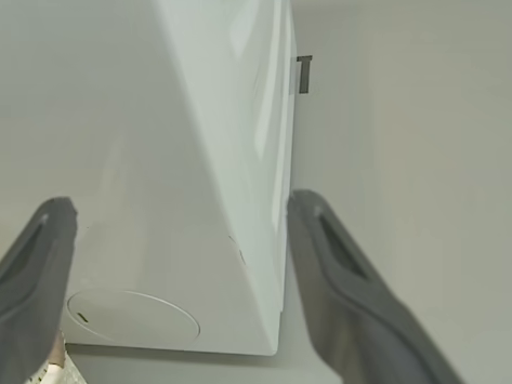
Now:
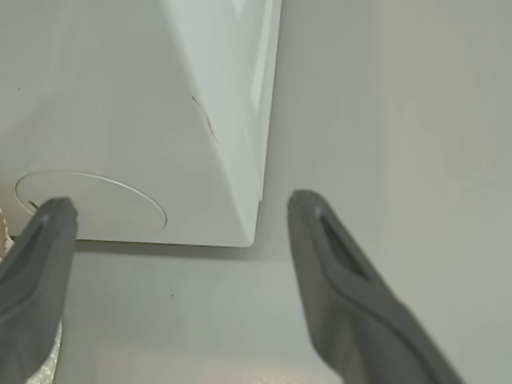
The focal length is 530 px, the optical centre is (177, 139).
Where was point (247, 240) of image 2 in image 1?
[271, 349]
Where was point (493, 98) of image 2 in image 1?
[486, 215]
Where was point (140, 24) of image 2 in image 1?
[190, 183]
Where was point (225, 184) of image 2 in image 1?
[253, 301]
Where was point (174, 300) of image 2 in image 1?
out of view
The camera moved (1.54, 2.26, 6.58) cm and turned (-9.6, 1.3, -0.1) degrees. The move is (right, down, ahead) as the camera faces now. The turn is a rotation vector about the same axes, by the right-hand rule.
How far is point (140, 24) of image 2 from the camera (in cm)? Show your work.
In image 1: (190, 183)
Lens distortion: small
With the camera's turn undone = (190, 183) rotated by (9.6, -1.3, 0.1) degrees = (178, 94)
Disparity in y = 94 - 24 = 70 px
Pixels from centre = 94 - 139 = -45 px
Depth = (focal length * move down - pixels from centre * move ahead) / disparity = (530 * 2.26 - (-45) * 6.58) / 70 = (1197.8 - (-296.1)) / 70 = 1493.9 / 70 = 21.3 cm
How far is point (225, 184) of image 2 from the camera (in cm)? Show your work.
In image 1: (253, 301)
Lens distortion: small
With the camera's turn undone = (253, 301) rotated by (9.6, -1.3, 0.1) degrees = (238, 208)
Disparity in y = 208 - 184 = 24 px
Pixels from centre = 208 - 139 = 69 px
Depth = (focal length * move down - pixels from centre * move ahead) / disparity = (530 * 2.26 - 69 * 6.58) / 24 = (1197.8 - 454.02) / 24 = 743.78 / 24 = 31.0 cm
